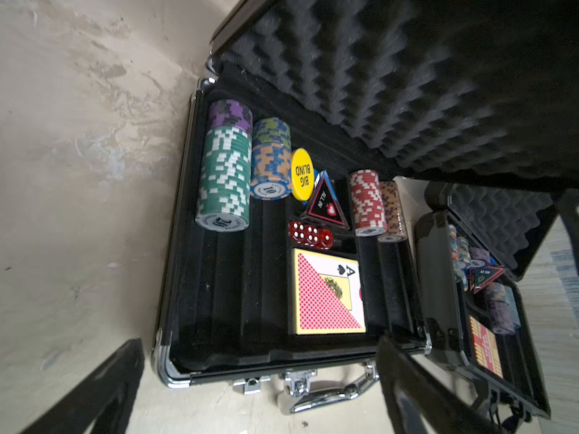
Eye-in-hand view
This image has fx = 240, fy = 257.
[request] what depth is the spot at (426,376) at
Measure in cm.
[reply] Approx. 8.1 centimetres
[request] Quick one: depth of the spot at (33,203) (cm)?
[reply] Approx. 12.5 centimetres
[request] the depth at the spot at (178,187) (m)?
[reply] Approx. 0.183 metres
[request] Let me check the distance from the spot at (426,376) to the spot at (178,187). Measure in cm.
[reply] Approx. 17.9 centimetres
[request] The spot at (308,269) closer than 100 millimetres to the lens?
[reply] Nope
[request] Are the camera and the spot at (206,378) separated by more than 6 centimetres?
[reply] Yep
